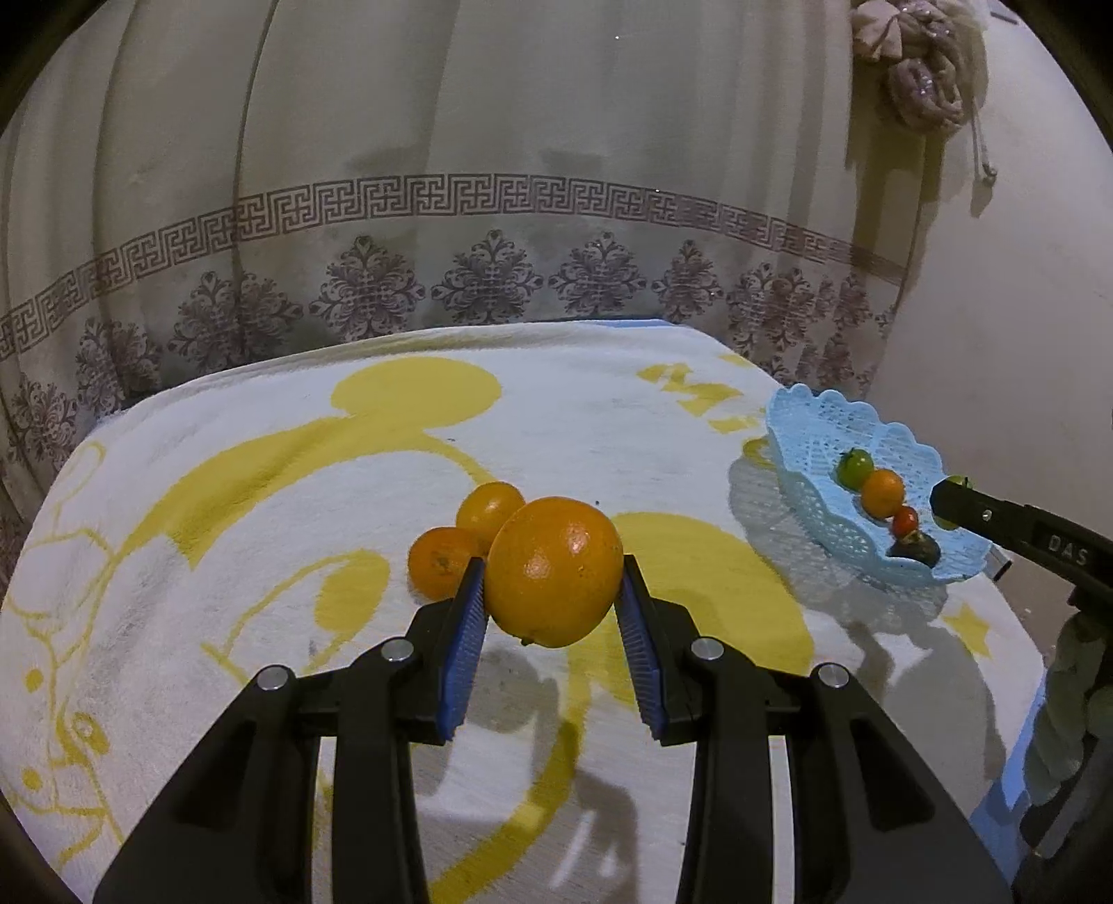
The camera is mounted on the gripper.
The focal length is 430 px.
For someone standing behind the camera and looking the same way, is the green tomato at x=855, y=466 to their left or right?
right
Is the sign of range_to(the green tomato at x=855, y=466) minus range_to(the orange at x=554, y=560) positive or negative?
positive
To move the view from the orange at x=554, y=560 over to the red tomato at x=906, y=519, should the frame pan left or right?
right
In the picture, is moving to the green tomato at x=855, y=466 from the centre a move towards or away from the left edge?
away from
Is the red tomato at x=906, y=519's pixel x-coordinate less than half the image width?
no
